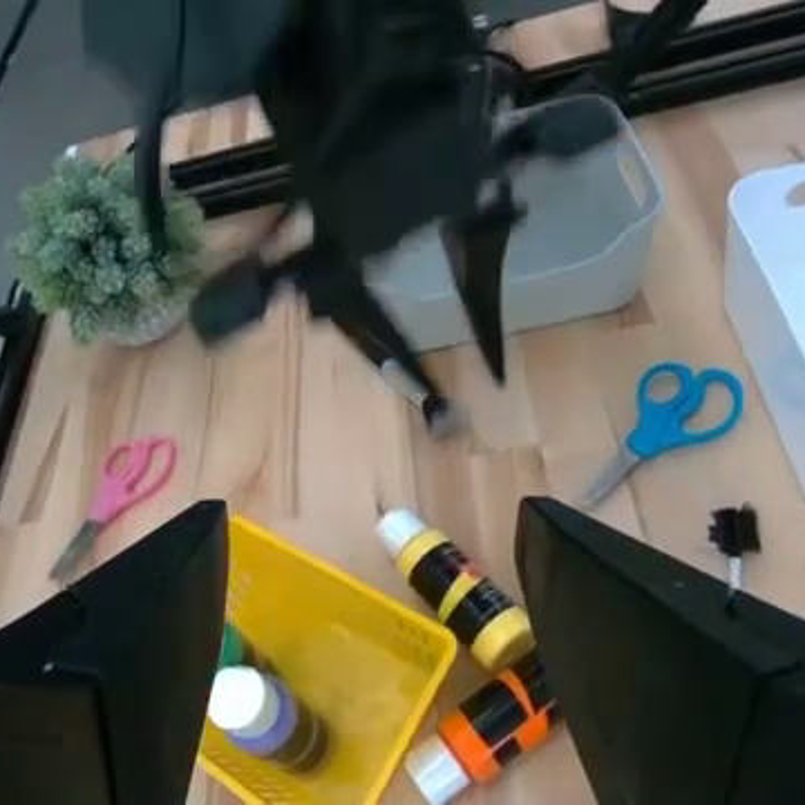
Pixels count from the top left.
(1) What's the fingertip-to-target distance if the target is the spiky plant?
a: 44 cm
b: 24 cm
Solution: a
